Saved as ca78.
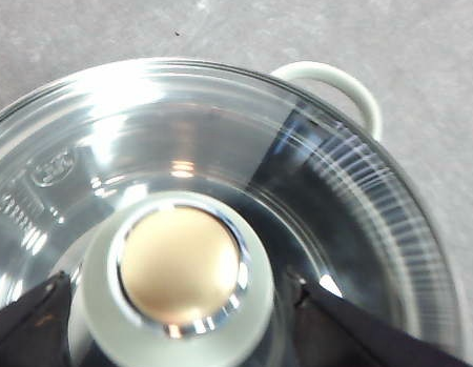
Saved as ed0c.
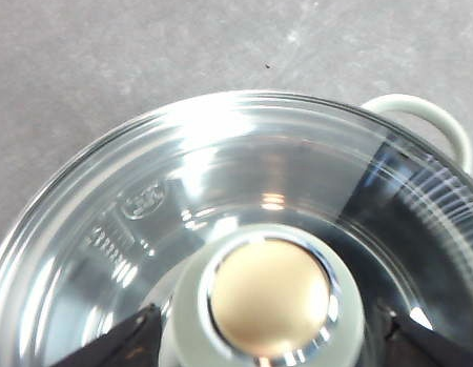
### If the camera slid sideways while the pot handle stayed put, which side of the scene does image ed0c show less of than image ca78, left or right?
right

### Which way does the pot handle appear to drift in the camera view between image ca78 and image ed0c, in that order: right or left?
right

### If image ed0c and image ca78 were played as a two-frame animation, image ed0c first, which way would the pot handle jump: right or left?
left

